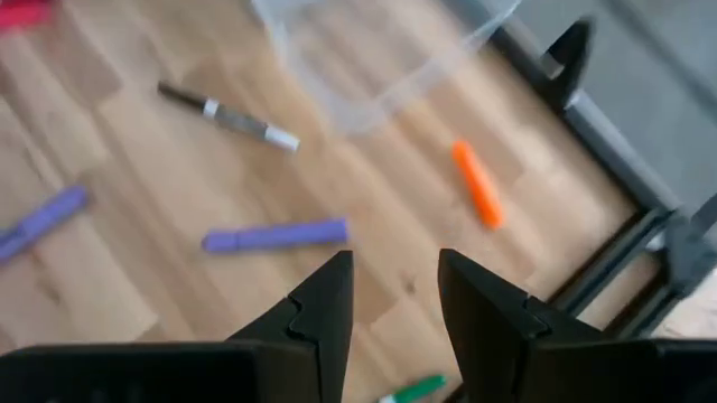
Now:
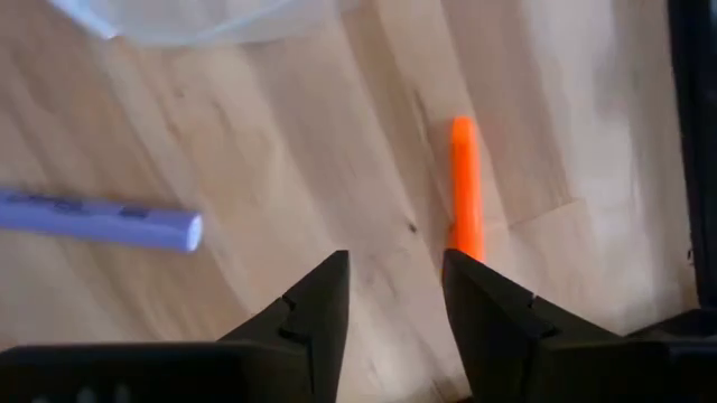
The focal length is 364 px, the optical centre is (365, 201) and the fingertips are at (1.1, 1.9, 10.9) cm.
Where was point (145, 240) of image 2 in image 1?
[322, 233]
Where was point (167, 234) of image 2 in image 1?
[331, 230]
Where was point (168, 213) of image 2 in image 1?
[329, 222]
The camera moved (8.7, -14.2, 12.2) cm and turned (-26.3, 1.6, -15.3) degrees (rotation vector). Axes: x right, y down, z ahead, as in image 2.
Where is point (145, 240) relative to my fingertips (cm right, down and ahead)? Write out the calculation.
In image 1: (322, 233)
Lens distortion: small
Without the rotation = (322, 233) rotated by (26.3, -1.6, 15.3) degrees = (324, 46)
Disparity in y = 46 - 240 = -194 px
Pixels from centre = 46 - 201 = -155 px
Depth = (focal length * move down - pixels from centre * move ahead) / disparity = (364 * (-14.2) - (-155) * 12.2) / (-194) = (-5168.8 - (-1891)) / (-194) = -3277.8 / (-194) = 16.9 cm
Right of the camera = (x - centre x) * depth / focal length = (145 - 365) * 16.9 / 364 = -10.2 cm
Down from the camera = (y - centre y) * depth / focal length = (240 - 201) * 16.9 / 364 = 1.8 cm
From the fingertips = (right, down, depth) - fingertips = (-10.2, 1.8, 16.9) - (1.1, 1.9, 10.9) = (-11.3, -0.1, 6.0) cm
Would closing now pinch that exact spot? no
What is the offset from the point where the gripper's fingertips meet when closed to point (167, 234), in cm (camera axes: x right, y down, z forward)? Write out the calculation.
In image 1: (331, 230)
Lens distortion: small
Without the rotation = (331, 230) rotated by (26.3, -1.6, 15.3) degrees = (334, 45)
Disparity in y = 45 - 234 = -189 px
Pixels from centre = 45 - 201 = -156 px
Depth = (focal length * move down - pixels from centre * move ahead) / disparity = (364 * (-14.2) - (-156) * 12.2) / (-189) = (-5168.8 - (-1903.2)) / (-189) = -3265.6 / (-189) = 17.3 cm
Right of the camera = (x - centre x) * depth / focal length = (167 - 365) * 17.3 / 364 = -9.4 cm
Down from the camera = (y - centre y) * depth / focal length = (234 - 201) * 17.3 / 364 = 1.6 cm
From the fingertips = (right, down, depth) - fingertips = (-9.4, 1.6, 17.3) - (1.1, 1.9, 10.9) = (-10.5, -0.3, 6.4) cm
Would closing now pinch that exact spot? no
